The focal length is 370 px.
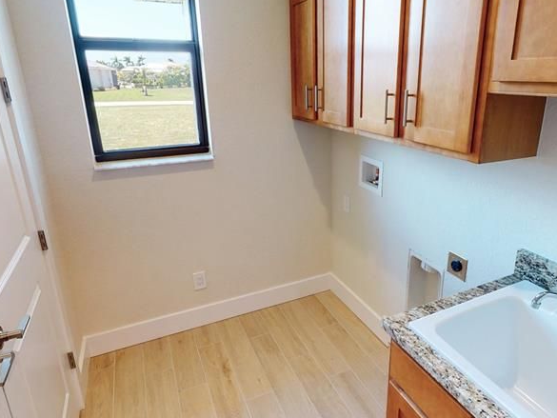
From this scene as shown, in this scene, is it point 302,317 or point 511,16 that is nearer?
point 511,16

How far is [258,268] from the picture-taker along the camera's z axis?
105 inches

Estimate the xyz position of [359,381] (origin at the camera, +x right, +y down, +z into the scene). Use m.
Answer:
(0.47, 0.95, 2.03)

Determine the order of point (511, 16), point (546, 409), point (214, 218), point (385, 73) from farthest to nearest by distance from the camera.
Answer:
point (214, 218)
point (385, 73)
point (546, 409)
point (511, 16)

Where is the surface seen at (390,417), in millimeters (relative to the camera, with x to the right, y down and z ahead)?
(375, 672, 1184)

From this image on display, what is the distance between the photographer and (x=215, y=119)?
223cm

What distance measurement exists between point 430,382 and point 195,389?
4.95ft

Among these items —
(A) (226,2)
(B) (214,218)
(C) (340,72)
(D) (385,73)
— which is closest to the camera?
(D) (385,73)

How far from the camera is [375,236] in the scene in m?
2.23

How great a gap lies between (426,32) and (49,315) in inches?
71.9

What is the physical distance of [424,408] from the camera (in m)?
1.01

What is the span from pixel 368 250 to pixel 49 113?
1902mm

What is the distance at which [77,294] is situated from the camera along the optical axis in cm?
231

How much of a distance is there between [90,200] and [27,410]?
3.80 ft

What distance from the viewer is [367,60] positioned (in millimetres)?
1481

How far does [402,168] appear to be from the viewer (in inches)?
74.7

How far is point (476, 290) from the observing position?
1206 millimetres

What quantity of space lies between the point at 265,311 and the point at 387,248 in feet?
3.50

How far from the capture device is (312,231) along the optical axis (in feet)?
8.93

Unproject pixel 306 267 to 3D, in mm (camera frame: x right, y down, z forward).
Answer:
(237, 432, 2794)

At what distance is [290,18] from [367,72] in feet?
2.96

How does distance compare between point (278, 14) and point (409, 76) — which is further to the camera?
point (278, 14)

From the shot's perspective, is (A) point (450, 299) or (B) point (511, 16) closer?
(B) point (511, 16)
